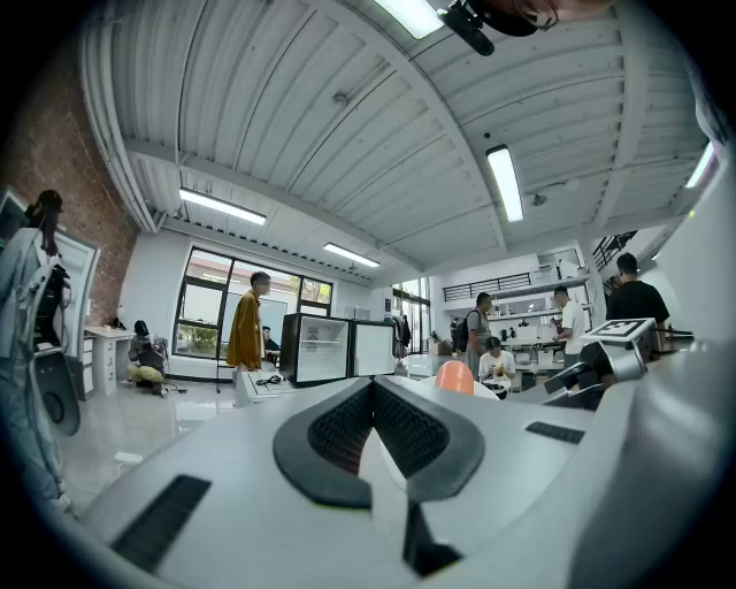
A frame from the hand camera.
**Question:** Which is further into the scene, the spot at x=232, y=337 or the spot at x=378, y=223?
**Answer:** spot at x=378, y=223

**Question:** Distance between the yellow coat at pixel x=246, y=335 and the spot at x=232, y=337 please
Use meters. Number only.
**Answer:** 0.15

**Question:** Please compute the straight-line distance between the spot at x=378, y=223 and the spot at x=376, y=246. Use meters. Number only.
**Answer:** 0.49

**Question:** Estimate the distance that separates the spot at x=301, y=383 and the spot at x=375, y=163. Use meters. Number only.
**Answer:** 2.14

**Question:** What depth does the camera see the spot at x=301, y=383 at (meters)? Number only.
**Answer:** 0.99

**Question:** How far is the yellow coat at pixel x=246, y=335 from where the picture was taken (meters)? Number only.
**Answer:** 1.37

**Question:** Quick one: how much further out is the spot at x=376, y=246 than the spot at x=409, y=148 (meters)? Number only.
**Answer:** 1.69

